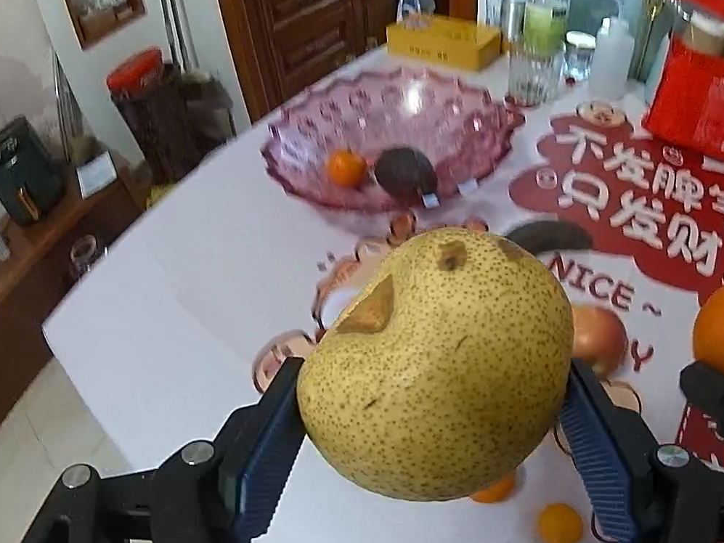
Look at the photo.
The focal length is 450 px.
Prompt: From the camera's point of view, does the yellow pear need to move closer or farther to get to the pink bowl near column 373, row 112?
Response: Farther.

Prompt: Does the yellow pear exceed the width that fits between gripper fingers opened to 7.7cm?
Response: Nope.

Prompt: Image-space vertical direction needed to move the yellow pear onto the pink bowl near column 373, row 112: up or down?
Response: Up.

